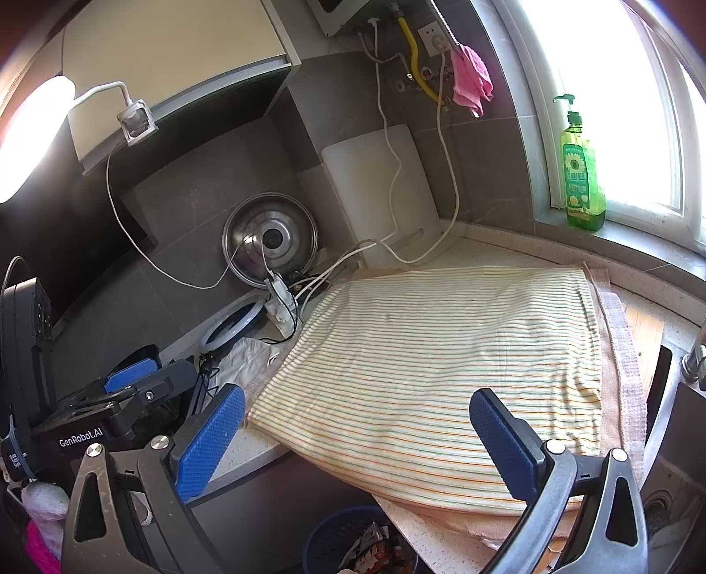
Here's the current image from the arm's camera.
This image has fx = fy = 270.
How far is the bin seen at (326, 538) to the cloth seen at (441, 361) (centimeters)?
49.4

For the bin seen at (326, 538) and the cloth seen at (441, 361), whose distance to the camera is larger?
bin

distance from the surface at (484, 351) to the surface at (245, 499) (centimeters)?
53.5

